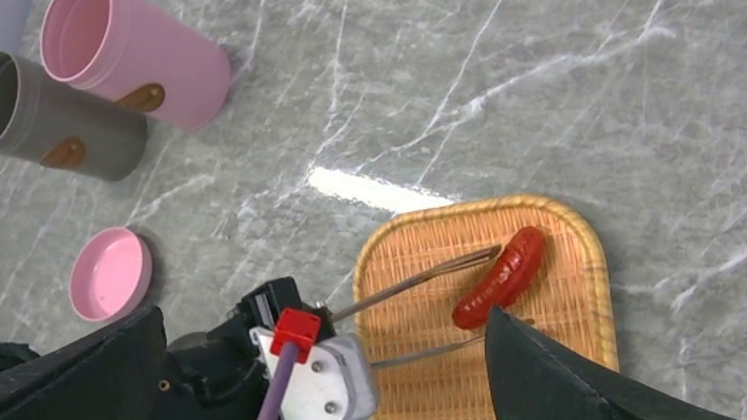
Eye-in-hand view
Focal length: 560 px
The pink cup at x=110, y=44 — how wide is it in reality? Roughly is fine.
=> 10 cm
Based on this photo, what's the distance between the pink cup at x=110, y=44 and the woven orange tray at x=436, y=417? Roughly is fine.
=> 42 cm
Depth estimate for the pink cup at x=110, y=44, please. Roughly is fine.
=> 49 cm
